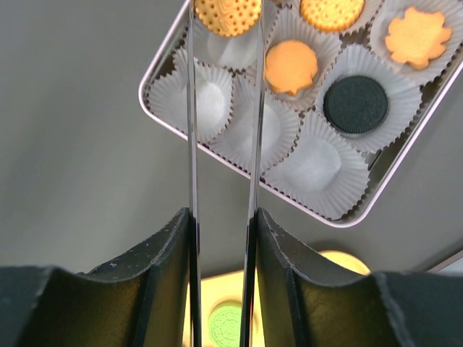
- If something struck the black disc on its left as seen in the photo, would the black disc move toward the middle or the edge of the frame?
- the edge
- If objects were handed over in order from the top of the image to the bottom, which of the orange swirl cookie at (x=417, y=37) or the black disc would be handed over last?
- the black disc
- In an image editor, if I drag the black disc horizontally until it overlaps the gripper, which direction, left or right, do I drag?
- left
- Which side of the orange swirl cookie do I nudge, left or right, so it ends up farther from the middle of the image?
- left
